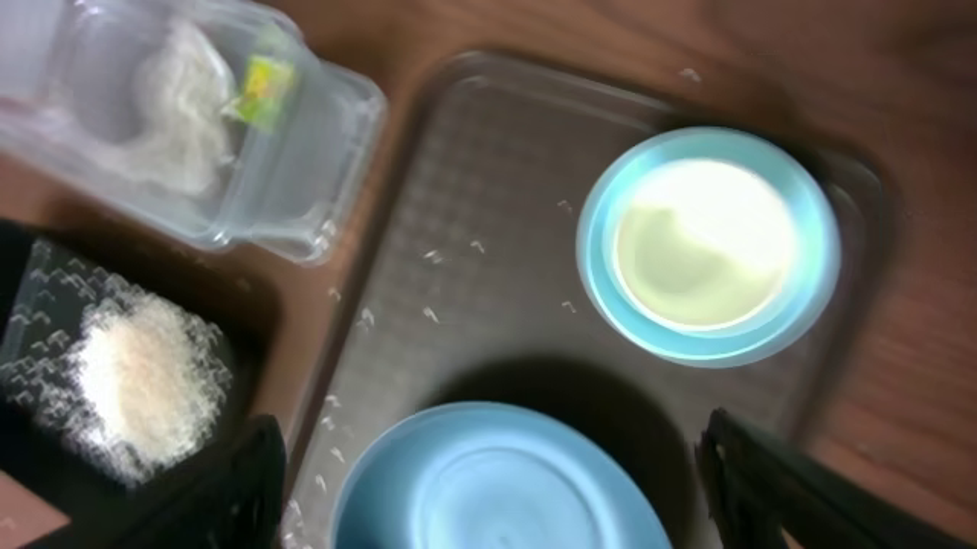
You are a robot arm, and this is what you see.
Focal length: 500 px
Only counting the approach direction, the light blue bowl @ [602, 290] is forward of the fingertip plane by seventeen centimetres.
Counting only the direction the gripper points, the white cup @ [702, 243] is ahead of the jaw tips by twenty centimetres.
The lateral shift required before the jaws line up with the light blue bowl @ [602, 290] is six centimetres right.
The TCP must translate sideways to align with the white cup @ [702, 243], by thirteen centimetres right.
